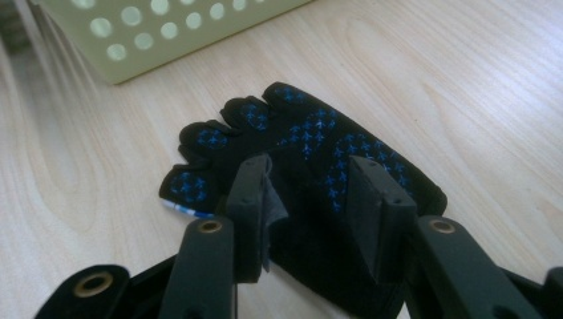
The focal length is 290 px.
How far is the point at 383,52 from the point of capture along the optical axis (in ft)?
0.62

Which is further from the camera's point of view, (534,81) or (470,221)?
(534,81)

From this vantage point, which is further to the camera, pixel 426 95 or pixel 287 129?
pixel 426 95

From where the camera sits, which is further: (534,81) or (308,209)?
(534,81)

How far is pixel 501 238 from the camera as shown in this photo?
137 mm

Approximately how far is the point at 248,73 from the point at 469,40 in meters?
0.15

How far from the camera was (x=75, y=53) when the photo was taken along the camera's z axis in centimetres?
18.1

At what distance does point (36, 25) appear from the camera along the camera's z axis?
19.1 centimetres

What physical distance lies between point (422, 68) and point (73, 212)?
0.697ft

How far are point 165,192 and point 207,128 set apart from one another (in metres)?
0.04

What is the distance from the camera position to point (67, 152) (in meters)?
0.15

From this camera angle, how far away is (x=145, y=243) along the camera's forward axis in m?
0.13

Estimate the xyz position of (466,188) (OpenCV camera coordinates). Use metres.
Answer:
(0.096, 0.015, 0.148)

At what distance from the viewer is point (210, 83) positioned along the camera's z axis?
0.17 m

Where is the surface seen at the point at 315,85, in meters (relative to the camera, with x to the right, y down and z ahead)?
(0.021, -0.045, 0.175)

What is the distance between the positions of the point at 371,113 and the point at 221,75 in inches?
3.65

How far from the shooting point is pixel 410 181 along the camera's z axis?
12.1 centimetres

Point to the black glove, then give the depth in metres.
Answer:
(312,153), 0.126 metres
